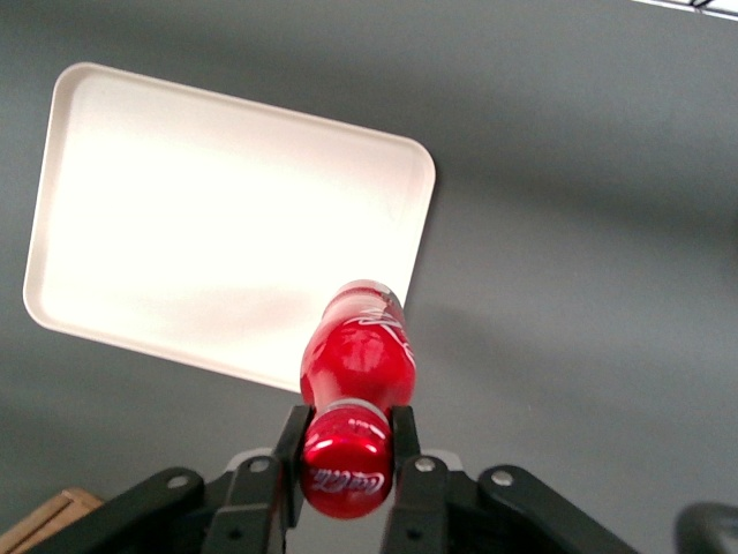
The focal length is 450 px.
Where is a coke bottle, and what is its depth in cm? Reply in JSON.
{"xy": [358, 374], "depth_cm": 16.4}
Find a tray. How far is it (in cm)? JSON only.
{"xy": [203, 222], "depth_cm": 44.2}
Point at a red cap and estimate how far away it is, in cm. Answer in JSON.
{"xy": [347, 455], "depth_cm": 12.0}
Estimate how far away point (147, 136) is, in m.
0.434
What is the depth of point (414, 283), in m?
0.444
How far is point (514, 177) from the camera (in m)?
0.430
